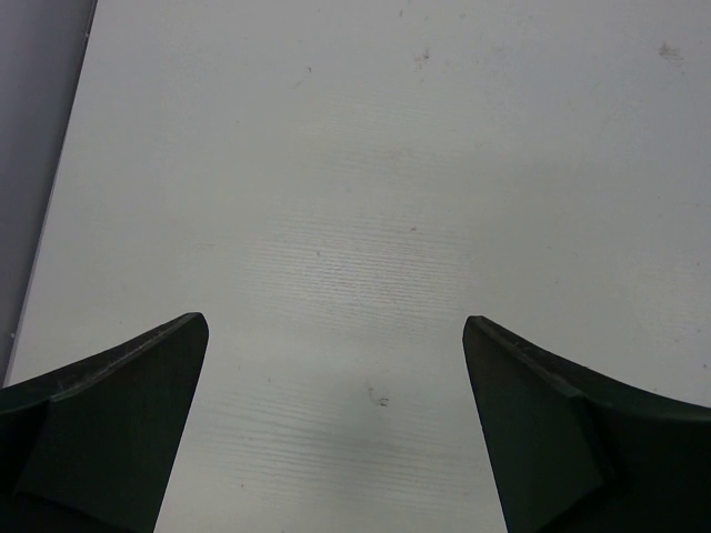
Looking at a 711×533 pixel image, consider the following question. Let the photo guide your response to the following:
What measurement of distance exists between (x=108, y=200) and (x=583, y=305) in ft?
1.221

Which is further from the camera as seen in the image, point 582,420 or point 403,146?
point 403,146

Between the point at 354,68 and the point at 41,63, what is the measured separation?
271 mm

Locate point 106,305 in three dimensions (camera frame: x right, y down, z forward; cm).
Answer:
(-18.7, 2.5, 33.0)

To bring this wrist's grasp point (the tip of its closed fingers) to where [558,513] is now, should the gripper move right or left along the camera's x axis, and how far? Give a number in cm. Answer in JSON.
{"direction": "right", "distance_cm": 4.6}

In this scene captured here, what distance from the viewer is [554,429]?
0.086 m

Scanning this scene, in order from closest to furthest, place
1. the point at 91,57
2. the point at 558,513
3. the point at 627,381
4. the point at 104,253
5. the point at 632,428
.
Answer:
1. the point at 632,428
2. the point at 558,513
3. the point at 627,381
4. the point at 104,253
5. the point at 91,57

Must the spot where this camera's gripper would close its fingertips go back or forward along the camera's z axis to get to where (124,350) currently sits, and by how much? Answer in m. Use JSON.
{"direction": "back", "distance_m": 0.046}

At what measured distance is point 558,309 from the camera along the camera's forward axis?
31.5 cm

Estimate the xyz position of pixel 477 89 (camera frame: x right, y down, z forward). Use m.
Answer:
(0.101, -0.146, 0.342)

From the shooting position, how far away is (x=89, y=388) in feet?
0.268

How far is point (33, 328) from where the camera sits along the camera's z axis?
33.0cm

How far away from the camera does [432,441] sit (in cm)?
30.5

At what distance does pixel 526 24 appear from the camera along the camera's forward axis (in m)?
0.348

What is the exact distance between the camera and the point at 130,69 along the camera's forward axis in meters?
0.357

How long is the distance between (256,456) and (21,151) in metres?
0.319

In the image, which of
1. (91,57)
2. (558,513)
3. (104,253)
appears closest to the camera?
(558,513)

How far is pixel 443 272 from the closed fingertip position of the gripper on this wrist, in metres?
0.189

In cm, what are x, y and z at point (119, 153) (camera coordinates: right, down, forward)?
(-18.6, -9.7, 34.7)

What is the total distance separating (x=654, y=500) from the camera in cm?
6.1

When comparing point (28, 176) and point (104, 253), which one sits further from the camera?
point (28, 176)

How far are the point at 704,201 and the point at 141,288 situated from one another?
0.430 meters

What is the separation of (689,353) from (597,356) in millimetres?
65

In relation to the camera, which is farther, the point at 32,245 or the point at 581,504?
the point at 32,245

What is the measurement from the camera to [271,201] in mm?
336

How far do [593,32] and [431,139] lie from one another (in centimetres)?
16.0

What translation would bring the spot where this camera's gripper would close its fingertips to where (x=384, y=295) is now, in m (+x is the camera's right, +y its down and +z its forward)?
(0.031, -0.001, 0.172)
